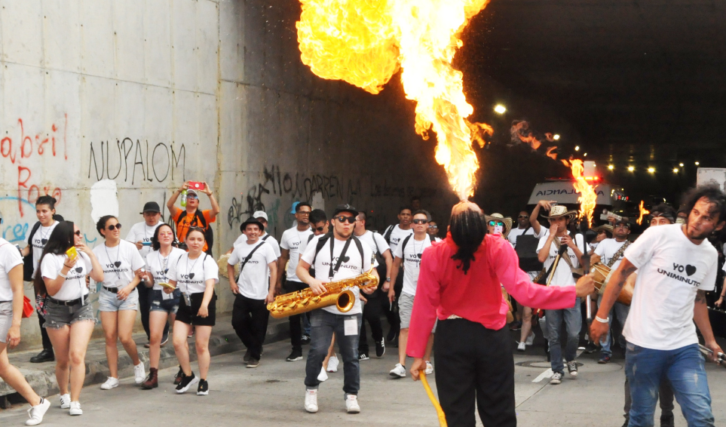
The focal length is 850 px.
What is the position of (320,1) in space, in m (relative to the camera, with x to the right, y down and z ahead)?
(-0.61, -3.05, 12.28)

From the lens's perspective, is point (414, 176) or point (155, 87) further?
point (414, 176)

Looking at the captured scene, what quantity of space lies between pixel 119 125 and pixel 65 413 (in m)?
4.81

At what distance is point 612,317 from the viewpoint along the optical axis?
11177 millimetres

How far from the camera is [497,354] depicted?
4.69 m

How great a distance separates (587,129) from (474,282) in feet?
130

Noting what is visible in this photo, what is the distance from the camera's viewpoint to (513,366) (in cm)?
476

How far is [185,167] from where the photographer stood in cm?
1265

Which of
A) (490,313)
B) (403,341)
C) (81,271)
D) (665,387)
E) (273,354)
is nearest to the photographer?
(490,313)

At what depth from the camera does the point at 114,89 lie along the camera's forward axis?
11251mm

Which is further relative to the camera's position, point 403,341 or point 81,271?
point 403,341

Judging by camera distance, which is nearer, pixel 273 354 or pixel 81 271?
pixel 81 271

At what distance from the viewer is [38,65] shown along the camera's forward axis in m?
10.1

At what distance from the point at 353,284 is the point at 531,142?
24.9 metres

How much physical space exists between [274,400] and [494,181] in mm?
20690

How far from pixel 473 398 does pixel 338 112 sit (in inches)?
507

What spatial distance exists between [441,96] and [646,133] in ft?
124

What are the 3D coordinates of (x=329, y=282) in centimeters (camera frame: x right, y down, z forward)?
(-31, 64, 788)

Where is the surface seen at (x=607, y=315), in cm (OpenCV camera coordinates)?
(149, 62, 520)

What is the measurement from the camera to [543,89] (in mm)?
28242

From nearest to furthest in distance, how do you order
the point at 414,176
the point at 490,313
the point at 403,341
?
the point at 490,313, the point at 403,341, the point at 414,176

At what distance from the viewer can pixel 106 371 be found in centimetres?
935

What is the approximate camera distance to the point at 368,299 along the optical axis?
34.8 ft
